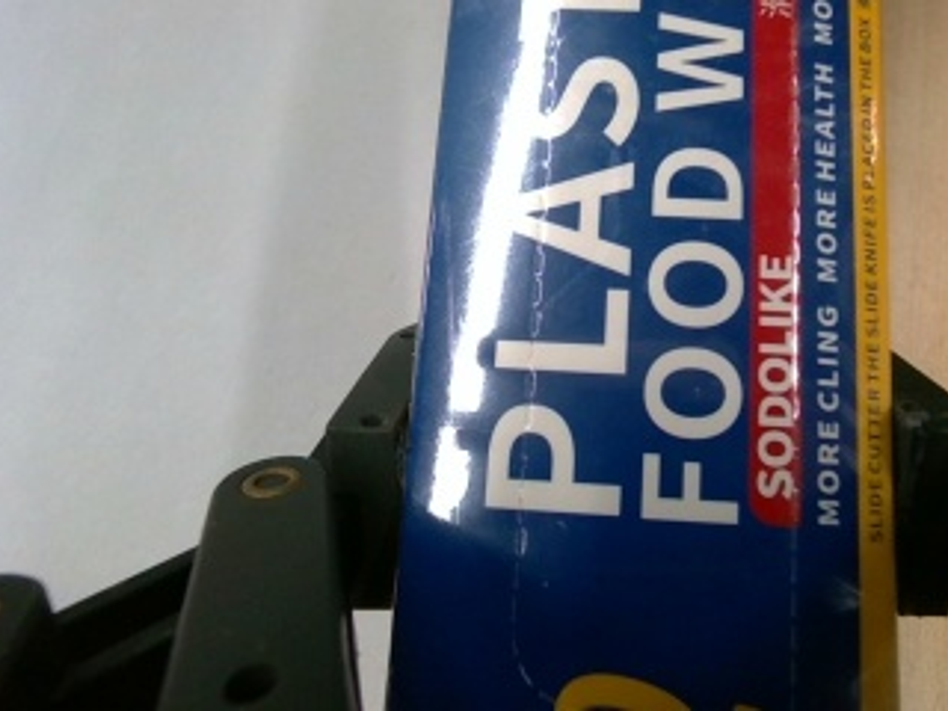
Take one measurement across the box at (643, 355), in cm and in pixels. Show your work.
Real size ≈ 5.1 cm
Endpoints: (419, 355), (887, 355)
Size in pixels = 887 − 419 = 468 px
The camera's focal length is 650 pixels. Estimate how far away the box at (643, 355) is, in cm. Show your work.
Depth = focal length × real size ÷ size in pixels = 650 × 5.1 ÷ 468 = 7.1 cm
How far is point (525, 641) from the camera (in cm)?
6.5
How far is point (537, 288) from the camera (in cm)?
7.1
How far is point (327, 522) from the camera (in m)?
0.07
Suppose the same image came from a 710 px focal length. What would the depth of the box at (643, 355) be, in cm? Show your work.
Depth = focal length × real size ÷ size in pixels = 710 × 5.1 ÷ 468 = 7.7 cm
